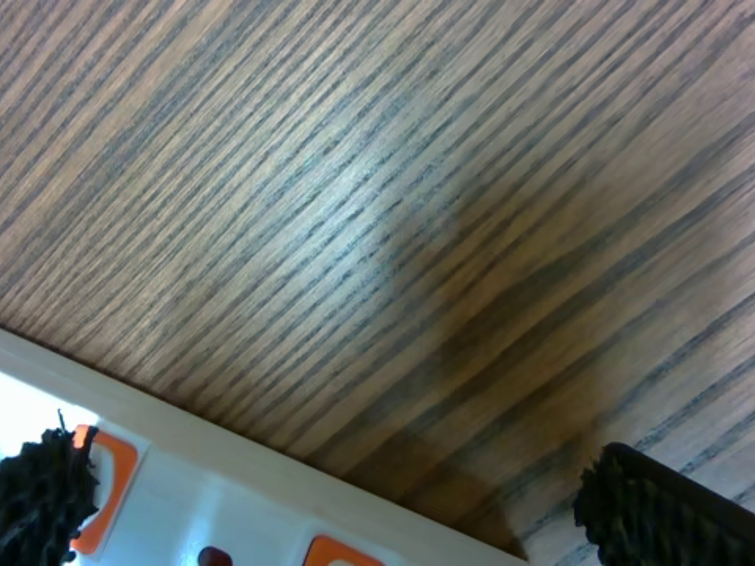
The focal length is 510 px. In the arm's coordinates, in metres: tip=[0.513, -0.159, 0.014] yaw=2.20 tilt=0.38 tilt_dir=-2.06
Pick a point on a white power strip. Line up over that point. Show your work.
White power strip: pixel (219, 494)
Spot straight below the gripper: (362, 433)
Error right in the picture ≈ -0.025 m
Error up in the picture ≈ -0.007 m
Picture right, in the arm's axes = (cos(yaw), sin(yaw)) = (cos(2.20), sin(2.20)) = (-0.589, 0.808)
Picture up, in the arm's axes = (-sin(yaw), cos(yaw)) = (-0.808, -0.589)
Move = error right × picture right + error up × picture up = -0.025 × (-0.589, 0.808) + (-0.007) × (-0.808, -0.589) = (0.020, -0.016) m
Goal = tip + move = (0.513, -0.159) + (0.020, -0.016) = (0.533, -0.175) m
Distance to move = √(0.020² + (-0.016)²) = 0.026 m
Lined up before moving (within 0.02 m)? 0.026 ≥ 0.02, so no
